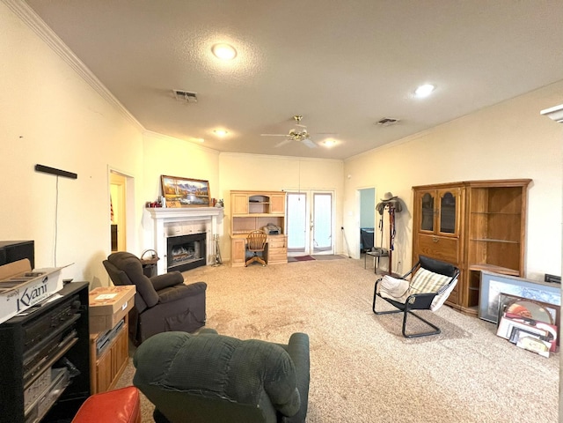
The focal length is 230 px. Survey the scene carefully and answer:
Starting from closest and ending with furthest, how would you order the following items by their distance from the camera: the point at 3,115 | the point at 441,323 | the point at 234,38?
1. the point at 3,115
2. the point at 234,38
3. the point at 441,323

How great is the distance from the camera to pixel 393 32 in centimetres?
188

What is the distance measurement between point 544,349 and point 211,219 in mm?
5965

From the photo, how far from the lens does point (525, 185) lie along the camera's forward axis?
9.50 ft

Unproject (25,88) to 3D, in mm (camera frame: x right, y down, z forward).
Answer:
(-1911, -915, 1692)

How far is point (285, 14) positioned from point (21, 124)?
2.11 m

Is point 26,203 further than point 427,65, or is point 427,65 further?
point 427,65

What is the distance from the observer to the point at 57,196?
2.07m

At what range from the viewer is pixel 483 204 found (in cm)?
336

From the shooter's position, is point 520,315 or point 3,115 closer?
point 3,115

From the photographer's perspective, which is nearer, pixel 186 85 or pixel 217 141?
pixel 186 85

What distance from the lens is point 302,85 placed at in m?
2.74

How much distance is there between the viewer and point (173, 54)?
2.16m

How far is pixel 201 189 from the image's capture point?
5648 millimetres

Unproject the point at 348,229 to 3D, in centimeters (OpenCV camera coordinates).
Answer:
(208, 56, 704)

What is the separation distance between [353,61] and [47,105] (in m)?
2.79

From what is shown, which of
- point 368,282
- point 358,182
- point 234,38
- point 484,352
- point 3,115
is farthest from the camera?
point 358,182

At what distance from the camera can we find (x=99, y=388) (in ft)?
5.57

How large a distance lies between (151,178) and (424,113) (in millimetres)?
5058

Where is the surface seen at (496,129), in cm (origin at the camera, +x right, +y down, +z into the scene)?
(304, -116, 321)

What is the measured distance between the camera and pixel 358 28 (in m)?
1.85

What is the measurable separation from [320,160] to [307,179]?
71 centimetres

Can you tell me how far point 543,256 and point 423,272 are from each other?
1.31 m
